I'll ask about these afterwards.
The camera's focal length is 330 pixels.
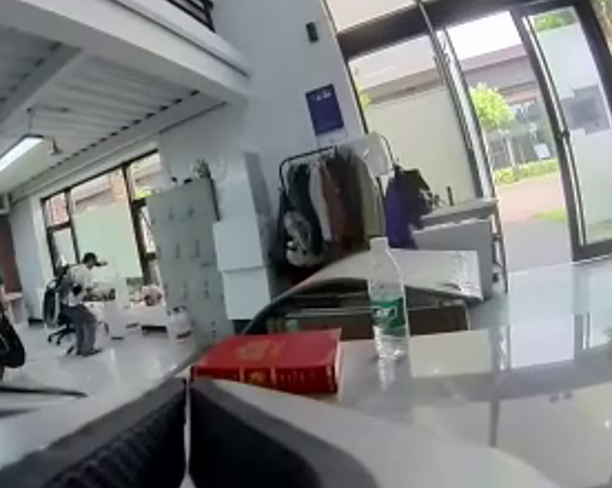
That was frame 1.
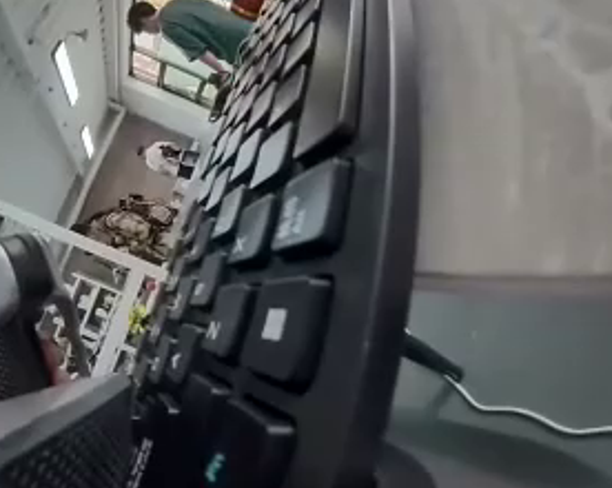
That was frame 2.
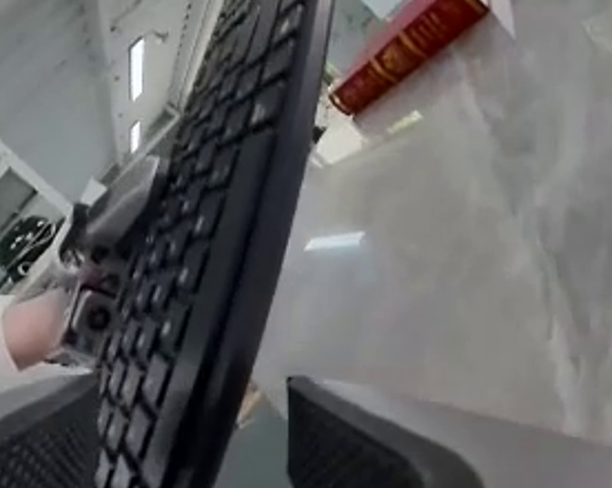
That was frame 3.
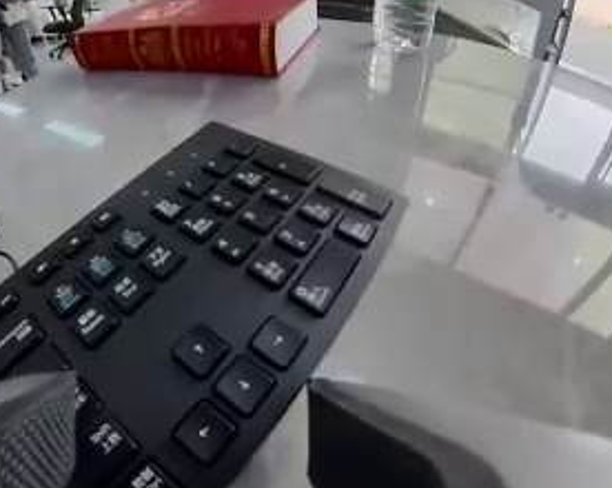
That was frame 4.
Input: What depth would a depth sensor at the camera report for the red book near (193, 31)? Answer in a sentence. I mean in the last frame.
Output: The red book near (193, 31) sits about 0.27 metres away.
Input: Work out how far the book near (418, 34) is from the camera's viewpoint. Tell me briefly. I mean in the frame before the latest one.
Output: 0.40 metres, roughly.
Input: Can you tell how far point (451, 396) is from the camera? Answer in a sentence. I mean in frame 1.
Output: Its depth is about 0.51 metres.
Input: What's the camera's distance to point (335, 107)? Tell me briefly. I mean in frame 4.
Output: 0.25 metres, roughly.
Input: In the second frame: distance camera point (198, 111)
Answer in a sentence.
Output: It's roughly 4.56 metres from the lens.
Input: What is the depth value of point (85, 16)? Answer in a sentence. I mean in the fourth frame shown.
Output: I'd say 3.47 metres.
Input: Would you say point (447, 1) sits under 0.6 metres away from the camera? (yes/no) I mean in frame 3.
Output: Yes.
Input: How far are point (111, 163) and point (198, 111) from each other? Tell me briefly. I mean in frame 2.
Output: About 1.52 metres.
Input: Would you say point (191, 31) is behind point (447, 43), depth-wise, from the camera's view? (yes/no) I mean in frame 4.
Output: No.
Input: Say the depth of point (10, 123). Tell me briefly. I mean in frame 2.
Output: Around 2.49 metres.
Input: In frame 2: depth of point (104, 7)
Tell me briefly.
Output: 3.46 metres.
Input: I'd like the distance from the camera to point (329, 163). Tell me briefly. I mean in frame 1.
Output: Depth: 3.04 metres.
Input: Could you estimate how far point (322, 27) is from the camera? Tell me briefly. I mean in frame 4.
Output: Estimated at 0.40 metres.
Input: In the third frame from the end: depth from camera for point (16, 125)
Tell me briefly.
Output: Roughly 2.65 metres.
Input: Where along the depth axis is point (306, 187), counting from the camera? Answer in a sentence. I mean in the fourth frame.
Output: Point (306, 187) sits about 0.18 metres away.
